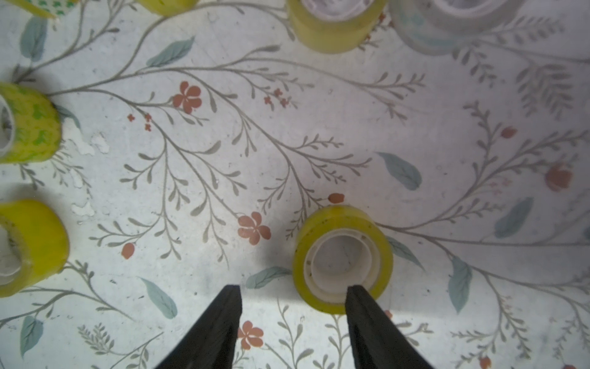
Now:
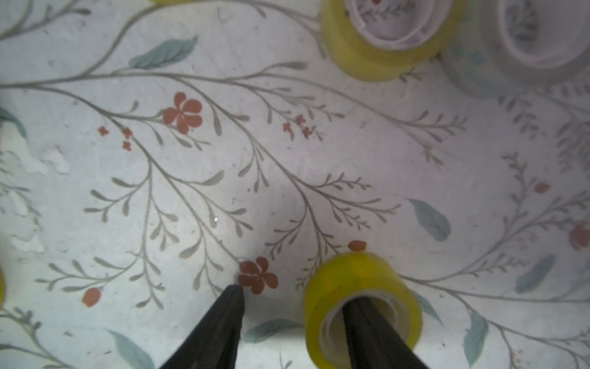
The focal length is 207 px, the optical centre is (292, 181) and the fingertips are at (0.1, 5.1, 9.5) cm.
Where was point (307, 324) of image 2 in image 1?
[293, 266]
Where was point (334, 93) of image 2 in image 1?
[304, 67]
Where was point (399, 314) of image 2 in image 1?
[371, 250]
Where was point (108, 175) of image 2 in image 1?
[135, 151]
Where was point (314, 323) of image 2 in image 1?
[298, 264]
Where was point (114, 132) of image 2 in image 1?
[139, 118]
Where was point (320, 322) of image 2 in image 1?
[303, 262]
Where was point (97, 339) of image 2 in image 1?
[133, 286]
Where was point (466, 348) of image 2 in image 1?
[451, 294]
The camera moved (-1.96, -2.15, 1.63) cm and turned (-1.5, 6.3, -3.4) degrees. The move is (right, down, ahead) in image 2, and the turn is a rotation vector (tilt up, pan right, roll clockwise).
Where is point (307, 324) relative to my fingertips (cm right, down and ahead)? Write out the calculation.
In image 1: (293, 266)
Lens distortion: small
Corrected for the turn = (293, 266) rotated by (1.5, -6.3, 3.4) degrees = (265, 260)
Disparity in y = 260 - 324 = -64 px
Pixels from centre = 260 - 181 = 79 px
Depth = (focal length * move down - pixels from centre * move ahead) / disparity = (207 * (-2.15) - 79 * 1.63) / (-64) = (-445.05 - 128.77) / (-64) = -573.82 / (-64) = 9.0 cm
Right of the camera ≈ 0.6 cm
Down from the camera ≈ 5.8 cm
From the fingertips = (right, down, depth) - fingertips = (0.6, 5.8, 9.0) - (0.1, 5.1, 9.5) = (0.5, 0.7, -0.5) cm
Between the fingers? yes
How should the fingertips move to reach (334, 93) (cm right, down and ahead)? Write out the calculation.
In image 1: (304, 67)
Lens distortion: small
Corrected for the turn = (304, 67) rotated by (1.5, -6.3, 3.4) degrees = (288, 60)
Disparity in x = 288 - 334 = -46 px
Pixels from centre = 288 - 292 = -4 px
Depth = (focal length * move right - pixels from centre * move ahead) / disparity = (207 * (-1.96) - (-4) * 1.63) / (-46) = (-405.72 - (-6.52)) / (-46) = -399.2 / (-46) = 8.7 cm
Right of the camera ≈ 1.8 cm
Down from the camera ≈ -3.4 cm
From the fingertips = (right, down, depth) - fingertips = (1.8, -3.4, 8.7) - (0.1, 5.1, 9.5) = (1.7, -8.5, -0.8) cm
Between the fingers? no
